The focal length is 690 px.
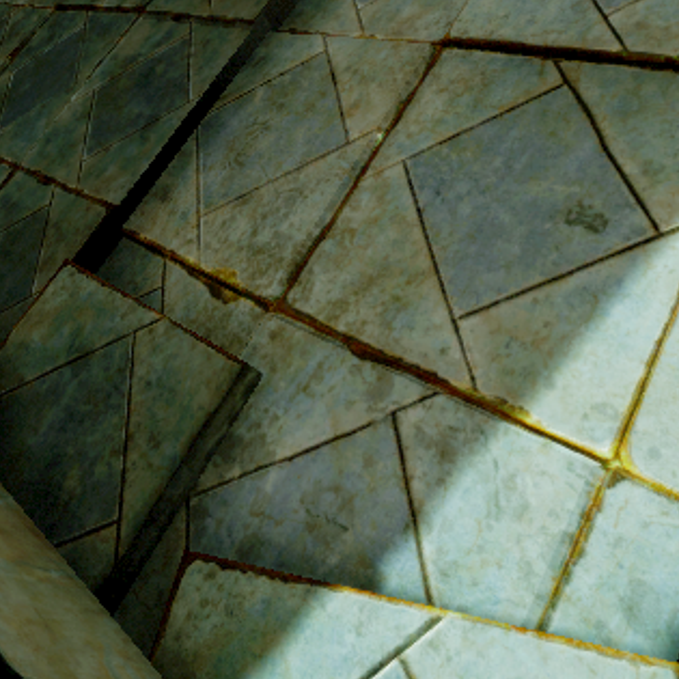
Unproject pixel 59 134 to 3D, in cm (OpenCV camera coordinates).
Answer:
(-108, -81, 264)

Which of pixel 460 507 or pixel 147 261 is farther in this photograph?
pixel 147 261

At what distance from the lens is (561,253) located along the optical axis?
1.43 m

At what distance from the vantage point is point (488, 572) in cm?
123

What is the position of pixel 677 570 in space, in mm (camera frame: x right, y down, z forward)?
(522, 340, 1105)

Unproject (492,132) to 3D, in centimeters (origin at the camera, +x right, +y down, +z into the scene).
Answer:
(39, -53, 166)

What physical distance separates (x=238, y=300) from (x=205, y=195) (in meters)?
0.43

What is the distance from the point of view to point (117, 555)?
1575 mm

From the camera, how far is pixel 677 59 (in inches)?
56.9

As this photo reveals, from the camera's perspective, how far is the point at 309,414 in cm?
155

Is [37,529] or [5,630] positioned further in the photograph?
[37,529]

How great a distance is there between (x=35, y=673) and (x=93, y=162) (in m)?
1.72

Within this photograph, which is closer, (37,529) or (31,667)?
(31,667)

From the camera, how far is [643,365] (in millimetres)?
1248

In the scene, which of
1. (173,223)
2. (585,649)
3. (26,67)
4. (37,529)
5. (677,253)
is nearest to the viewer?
(585,649)

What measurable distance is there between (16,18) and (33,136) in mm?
1174

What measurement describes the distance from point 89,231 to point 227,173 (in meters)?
0.48

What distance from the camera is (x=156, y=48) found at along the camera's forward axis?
2.58 metres

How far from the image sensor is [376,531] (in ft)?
4.48

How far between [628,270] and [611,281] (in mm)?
40

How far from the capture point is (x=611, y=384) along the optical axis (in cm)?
126

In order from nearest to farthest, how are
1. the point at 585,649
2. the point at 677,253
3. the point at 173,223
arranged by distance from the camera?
the point at 585,649
the point at 677,253
the point at 173,223

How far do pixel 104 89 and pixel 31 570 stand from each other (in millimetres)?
1844
